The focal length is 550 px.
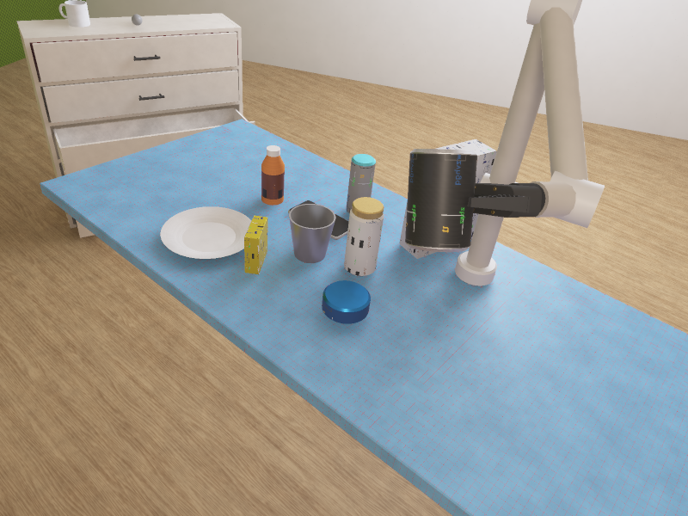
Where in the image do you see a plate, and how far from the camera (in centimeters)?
(205,232), 113.3 centimeters

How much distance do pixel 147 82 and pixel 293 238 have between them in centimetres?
161.3

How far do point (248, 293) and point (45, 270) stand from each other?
1.658 meters

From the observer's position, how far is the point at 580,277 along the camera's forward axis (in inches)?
101.38

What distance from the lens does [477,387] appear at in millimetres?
870

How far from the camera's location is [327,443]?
173.4cm

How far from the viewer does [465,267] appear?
1.068 m

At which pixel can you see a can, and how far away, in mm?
(440, 199), 585 mm

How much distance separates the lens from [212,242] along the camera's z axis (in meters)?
1.109

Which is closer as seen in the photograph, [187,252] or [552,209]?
[552,209]

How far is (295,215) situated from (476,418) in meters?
0.511

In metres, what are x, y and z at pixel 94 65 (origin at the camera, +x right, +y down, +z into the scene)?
(-0.992, -0.763, 2.180)

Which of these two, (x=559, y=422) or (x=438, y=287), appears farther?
(x=438, y=287)

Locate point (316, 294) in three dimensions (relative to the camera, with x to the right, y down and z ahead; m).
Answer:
(-0.052, 0.068, 1.015)

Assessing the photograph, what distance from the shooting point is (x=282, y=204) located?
1.257 meters

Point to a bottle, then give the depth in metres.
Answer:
(273,176), 1.206 metres

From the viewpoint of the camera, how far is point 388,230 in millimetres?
1211

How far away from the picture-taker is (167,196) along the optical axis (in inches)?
48.77

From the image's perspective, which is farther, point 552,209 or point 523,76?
point 523,76

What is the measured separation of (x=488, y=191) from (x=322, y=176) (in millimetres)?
775
